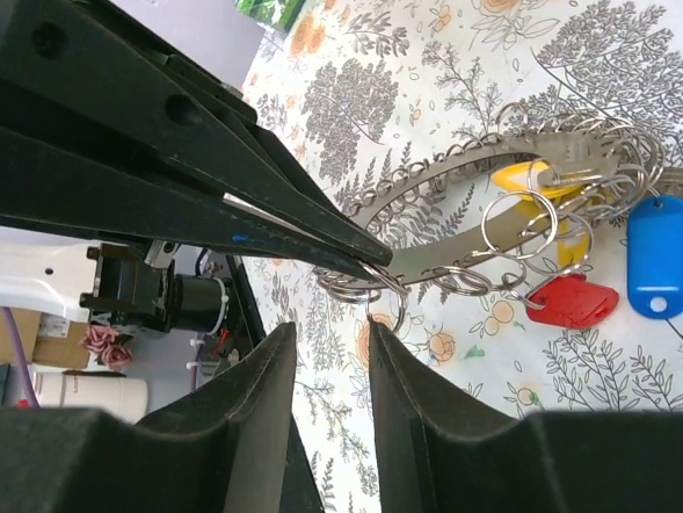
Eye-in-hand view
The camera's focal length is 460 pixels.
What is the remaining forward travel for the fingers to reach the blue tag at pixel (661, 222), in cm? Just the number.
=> 4.6
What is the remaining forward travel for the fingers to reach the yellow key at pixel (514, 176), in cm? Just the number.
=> 6.5
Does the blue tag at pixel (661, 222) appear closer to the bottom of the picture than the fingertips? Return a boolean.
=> false
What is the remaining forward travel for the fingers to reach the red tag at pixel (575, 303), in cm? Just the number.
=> 3.0
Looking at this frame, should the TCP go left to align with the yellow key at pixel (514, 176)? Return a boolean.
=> false
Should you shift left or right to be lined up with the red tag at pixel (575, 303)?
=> right
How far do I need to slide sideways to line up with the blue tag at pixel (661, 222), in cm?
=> 12.7 right
